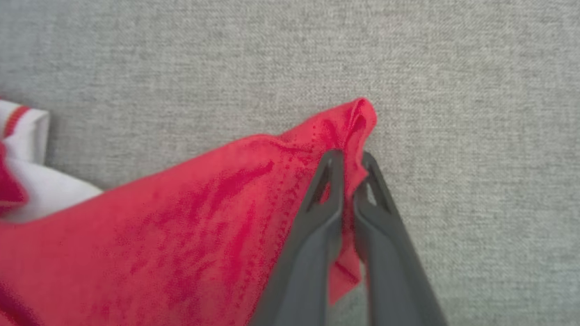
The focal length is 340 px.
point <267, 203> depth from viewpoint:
10.4 cm.
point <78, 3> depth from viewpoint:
12.6 cm.
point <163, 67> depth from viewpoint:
11.9 cm.
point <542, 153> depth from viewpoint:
10.0 cm.
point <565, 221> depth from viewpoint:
9.8 cm.
